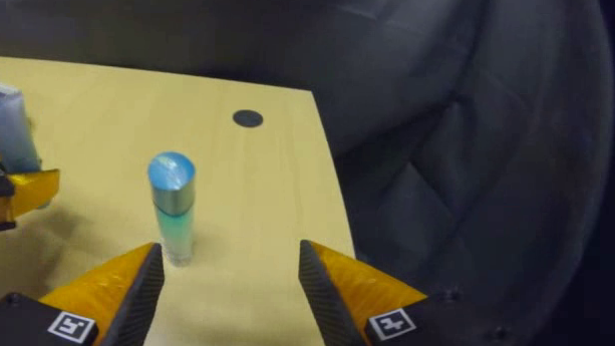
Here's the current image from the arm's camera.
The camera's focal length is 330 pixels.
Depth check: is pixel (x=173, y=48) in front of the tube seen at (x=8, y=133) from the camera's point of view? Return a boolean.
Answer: false
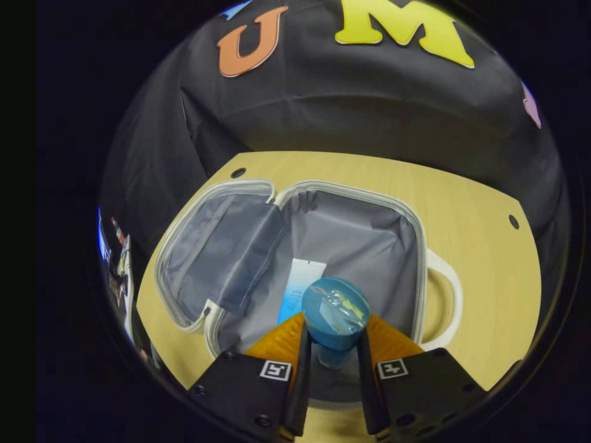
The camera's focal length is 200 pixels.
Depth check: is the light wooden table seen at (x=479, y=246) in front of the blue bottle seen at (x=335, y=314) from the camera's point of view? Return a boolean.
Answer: false
